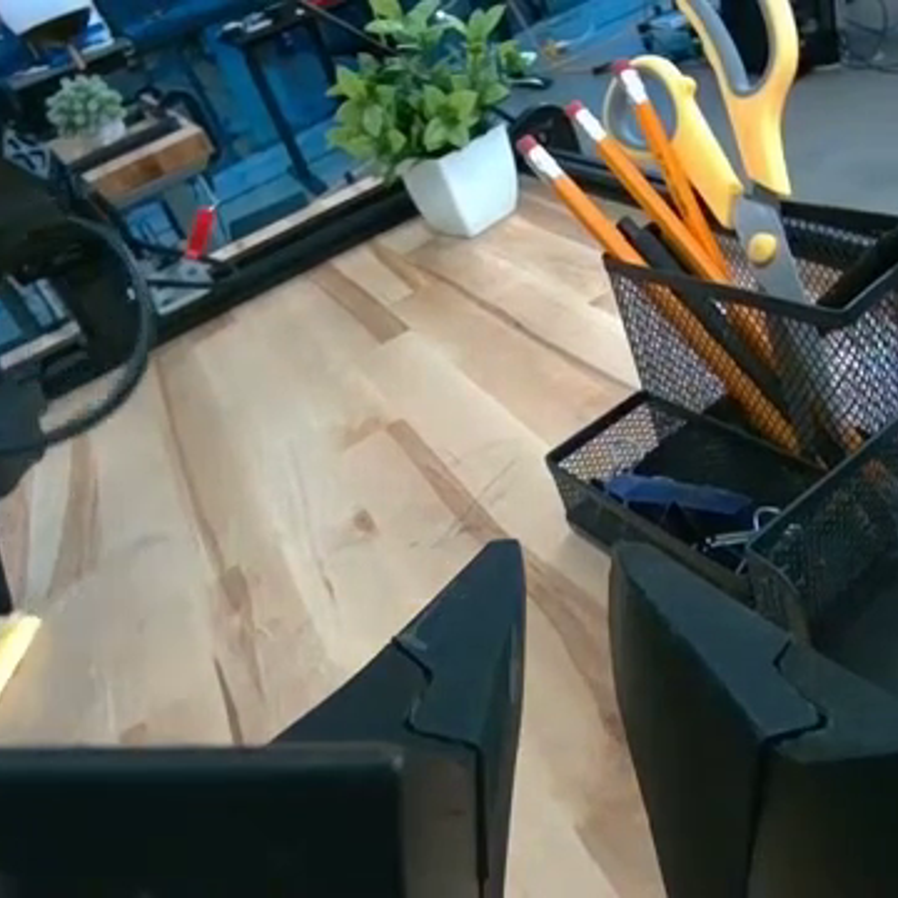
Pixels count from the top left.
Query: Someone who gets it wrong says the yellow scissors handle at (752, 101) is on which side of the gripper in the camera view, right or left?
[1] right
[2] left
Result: 2
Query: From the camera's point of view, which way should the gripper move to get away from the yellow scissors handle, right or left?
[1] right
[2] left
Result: 2
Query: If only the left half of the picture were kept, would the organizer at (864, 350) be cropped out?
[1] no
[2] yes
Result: 2
